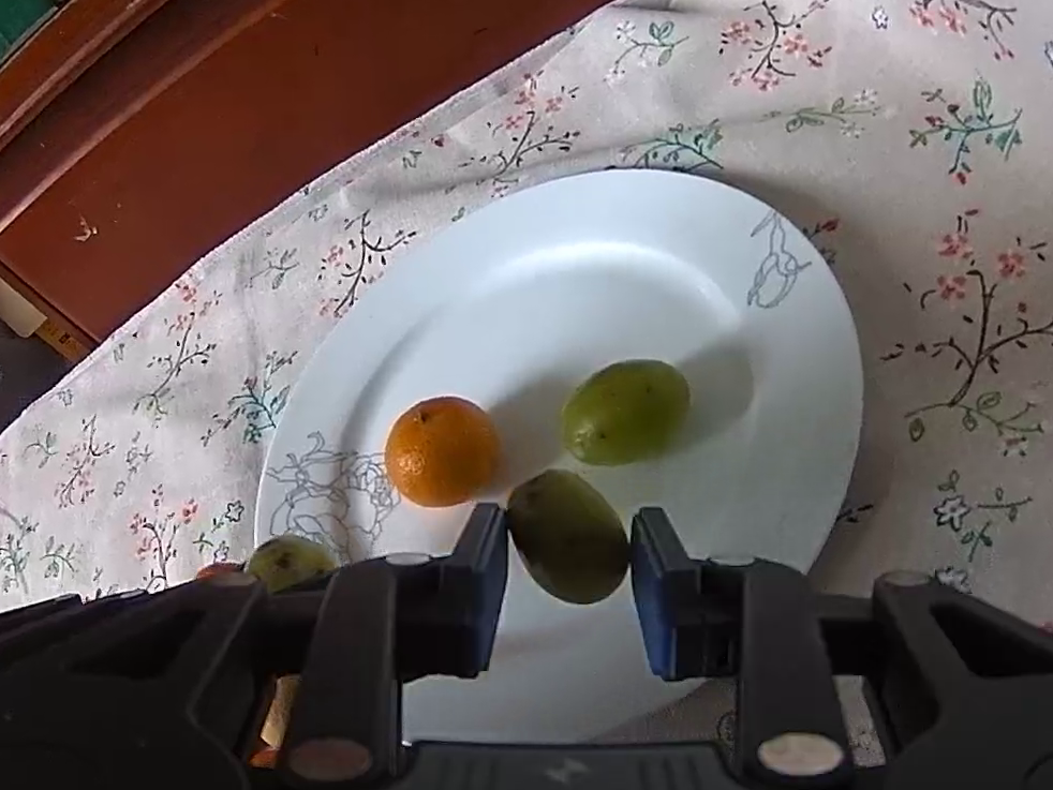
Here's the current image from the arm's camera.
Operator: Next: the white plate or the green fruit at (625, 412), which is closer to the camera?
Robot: the green fruit
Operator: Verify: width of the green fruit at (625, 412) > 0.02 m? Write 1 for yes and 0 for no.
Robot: 1
